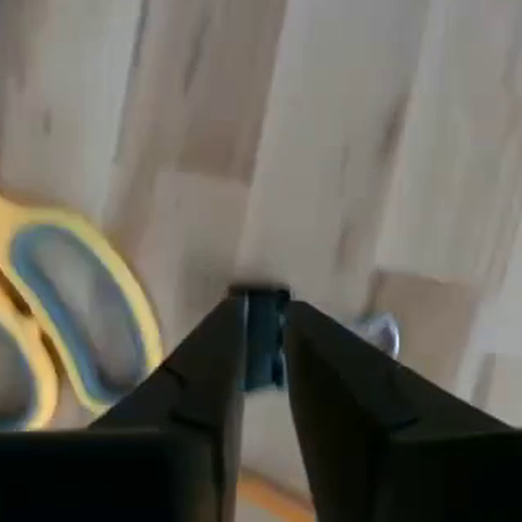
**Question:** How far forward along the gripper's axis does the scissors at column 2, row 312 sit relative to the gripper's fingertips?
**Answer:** approximately 49 millimetres

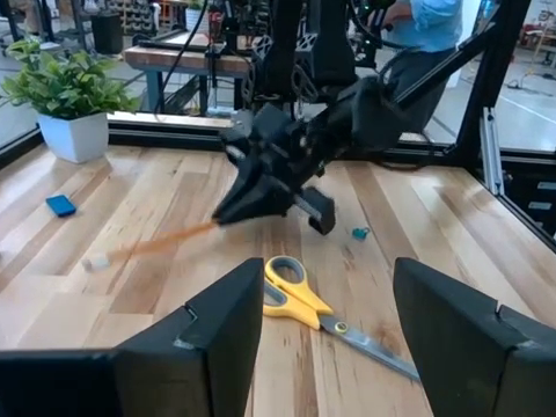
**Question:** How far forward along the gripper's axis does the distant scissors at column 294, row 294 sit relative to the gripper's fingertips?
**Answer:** approximately 196 millimetres

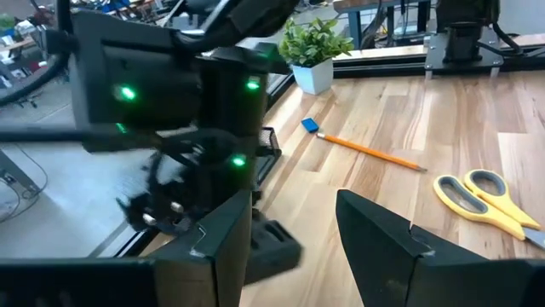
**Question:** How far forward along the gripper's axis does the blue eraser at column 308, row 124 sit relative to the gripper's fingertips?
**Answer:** approximately 408 millimetres

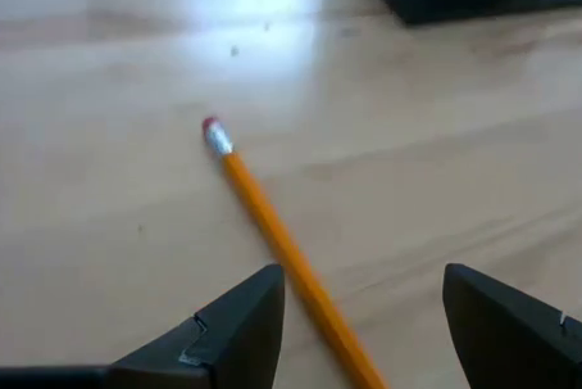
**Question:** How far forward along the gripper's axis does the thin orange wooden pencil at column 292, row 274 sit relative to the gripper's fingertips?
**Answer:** approximately 34 millimetres

